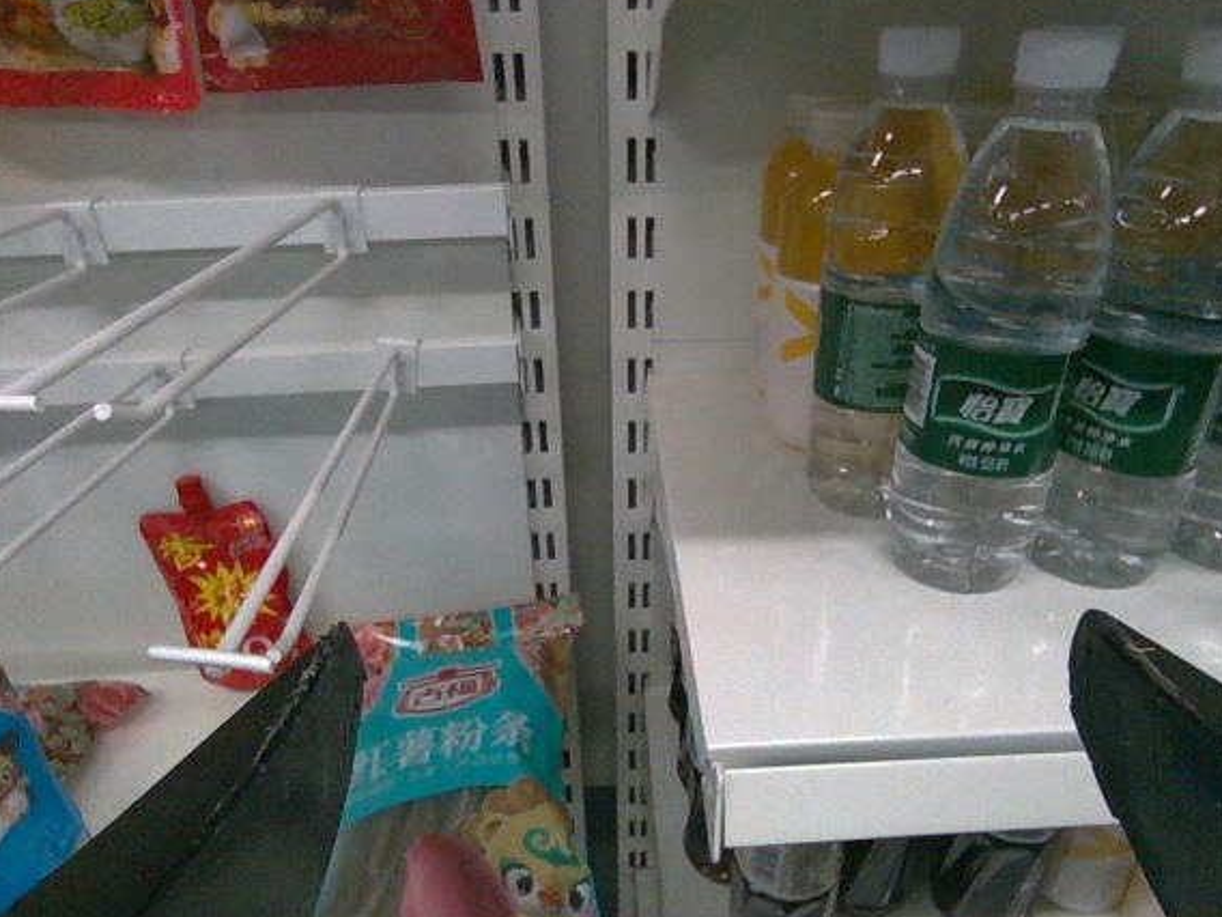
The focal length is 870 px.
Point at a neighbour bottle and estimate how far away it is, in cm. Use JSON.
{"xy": [1016, 276], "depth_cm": 32.0}
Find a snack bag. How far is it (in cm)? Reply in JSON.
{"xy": [457, 872], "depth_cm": 47.9}
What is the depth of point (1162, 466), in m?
0.35
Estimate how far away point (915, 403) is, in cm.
36.6
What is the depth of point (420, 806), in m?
0.52
